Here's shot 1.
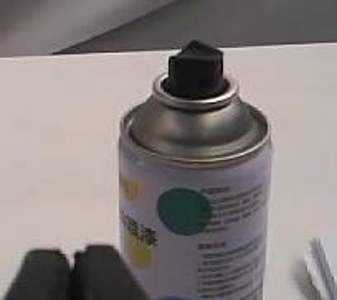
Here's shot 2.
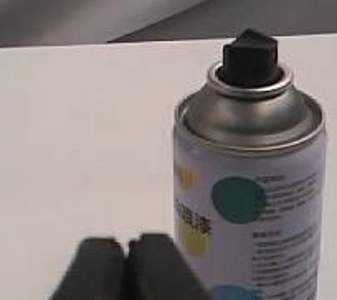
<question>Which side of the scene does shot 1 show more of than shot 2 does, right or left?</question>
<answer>right</answer>
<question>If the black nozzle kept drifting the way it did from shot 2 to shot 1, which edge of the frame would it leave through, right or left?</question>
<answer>left</answer>
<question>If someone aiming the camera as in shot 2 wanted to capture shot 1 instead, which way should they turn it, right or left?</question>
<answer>right</answer>
